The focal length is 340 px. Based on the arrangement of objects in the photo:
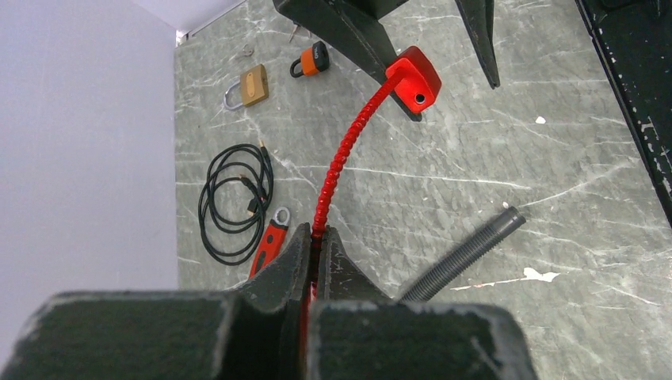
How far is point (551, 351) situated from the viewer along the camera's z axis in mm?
354

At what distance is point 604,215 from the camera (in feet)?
1.158

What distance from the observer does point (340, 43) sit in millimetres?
200

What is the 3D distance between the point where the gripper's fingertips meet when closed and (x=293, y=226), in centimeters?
40.0

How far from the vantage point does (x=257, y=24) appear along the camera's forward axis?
659mm

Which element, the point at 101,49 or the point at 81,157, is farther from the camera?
the point at 101,49

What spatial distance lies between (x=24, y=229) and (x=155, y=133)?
286mm

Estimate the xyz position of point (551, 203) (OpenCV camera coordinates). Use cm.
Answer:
(24.1, 1.3, 37.7)

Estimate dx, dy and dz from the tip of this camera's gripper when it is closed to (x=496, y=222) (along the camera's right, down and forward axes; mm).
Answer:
(187, 16, 234)

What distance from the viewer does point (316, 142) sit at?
0.543 metres

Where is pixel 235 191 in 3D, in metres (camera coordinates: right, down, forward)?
(-0.176, 0.000, 0.606)

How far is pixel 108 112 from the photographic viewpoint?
0.611 meters

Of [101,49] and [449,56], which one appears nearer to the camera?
[449,56]

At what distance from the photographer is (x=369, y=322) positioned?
0.106 feet

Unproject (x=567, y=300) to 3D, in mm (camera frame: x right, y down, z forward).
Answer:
(244, 114, 355)

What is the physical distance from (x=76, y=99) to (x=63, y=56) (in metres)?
0.074

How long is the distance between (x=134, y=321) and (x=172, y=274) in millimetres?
686

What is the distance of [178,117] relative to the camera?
725 millimetres

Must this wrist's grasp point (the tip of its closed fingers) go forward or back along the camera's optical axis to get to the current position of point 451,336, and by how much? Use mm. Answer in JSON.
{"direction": "back", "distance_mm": 118}

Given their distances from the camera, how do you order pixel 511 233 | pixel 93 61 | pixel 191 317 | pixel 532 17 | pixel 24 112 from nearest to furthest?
1. pixel 191 317
2. pixel 511 233
3. pixel 532 17
4. pixel 24 112
5. pixel 93 61

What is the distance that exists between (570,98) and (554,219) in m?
0.140

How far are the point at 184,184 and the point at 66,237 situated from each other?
0.216m

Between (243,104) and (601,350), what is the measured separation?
1.981 ft

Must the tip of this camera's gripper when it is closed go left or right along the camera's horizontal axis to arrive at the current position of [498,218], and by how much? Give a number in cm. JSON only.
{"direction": "right", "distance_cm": 19.0}

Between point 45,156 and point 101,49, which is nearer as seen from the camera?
point 45,156

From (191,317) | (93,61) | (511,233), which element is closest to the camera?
(191,317)

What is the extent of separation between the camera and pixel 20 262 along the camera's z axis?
0.453m
